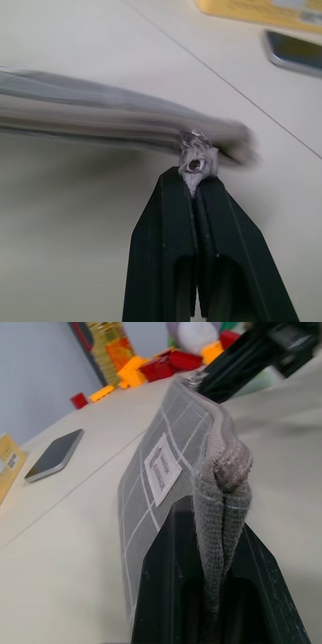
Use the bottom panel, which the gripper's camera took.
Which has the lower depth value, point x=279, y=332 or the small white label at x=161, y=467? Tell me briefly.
the small white label at x=161, y=467

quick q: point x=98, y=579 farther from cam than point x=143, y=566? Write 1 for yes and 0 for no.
1

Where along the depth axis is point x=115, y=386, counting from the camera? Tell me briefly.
That's 64.8 cm.

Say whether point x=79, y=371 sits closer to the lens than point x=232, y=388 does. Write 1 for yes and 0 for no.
0

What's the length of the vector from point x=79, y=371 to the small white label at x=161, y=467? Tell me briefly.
87.4 cm

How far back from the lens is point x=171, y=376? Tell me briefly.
Point x=171, y=376 sits about 53.5 cm away.

